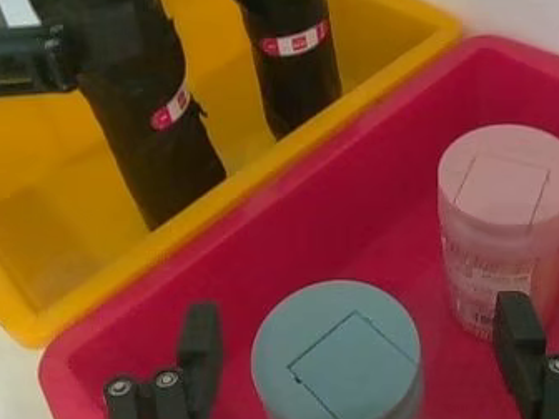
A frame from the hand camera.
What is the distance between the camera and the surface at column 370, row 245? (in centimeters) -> 30.8 centimeters
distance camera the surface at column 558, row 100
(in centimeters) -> 27.3 centimeters
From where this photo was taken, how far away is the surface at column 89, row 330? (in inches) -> 9.0 inches
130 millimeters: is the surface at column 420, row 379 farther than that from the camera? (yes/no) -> yes
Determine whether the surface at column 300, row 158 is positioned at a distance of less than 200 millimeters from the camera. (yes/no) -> no
